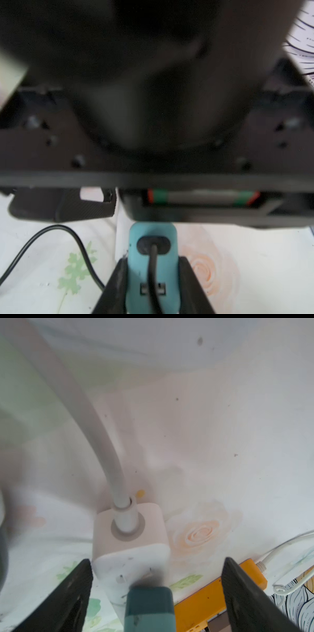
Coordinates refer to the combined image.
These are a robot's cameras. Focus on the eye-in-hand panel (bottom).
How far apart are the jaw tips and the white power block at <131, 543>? approx 25 millimetres
